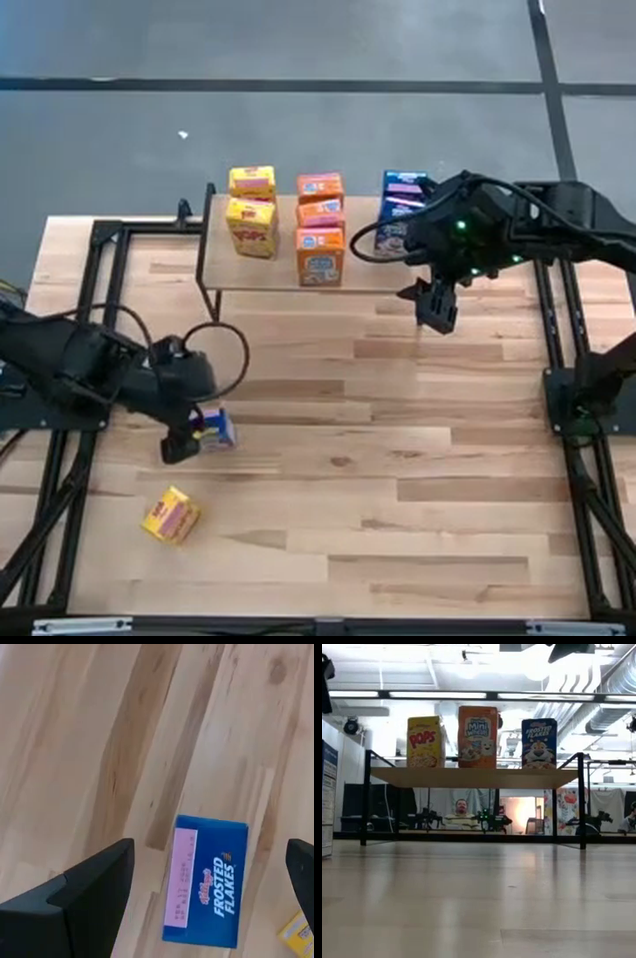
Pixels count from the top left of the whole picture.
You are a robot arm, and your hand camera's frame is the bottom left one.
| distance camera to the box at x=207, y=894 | 16 centimeters |
